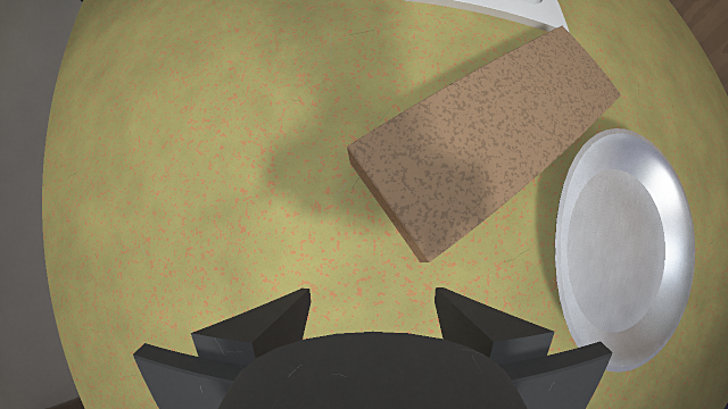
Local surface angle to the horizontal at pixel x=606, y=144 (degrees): 48 degrees
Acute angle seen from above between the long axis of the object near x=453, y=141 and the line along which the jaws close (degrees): 34 degrees
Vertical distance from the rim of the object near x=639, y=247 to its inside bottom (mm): 19 mm
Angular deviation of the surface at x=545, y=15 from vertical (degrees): 90 degrees
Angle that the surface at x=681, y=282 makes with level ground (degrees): 48 degrees
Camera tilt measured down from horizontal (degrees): 79 degrees
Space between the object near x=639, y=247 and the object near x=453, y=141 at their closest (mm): 6 mm
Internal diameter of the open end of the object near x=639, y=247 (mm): 154 mm
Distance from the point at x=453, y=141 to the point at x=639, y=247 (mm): 168 mm
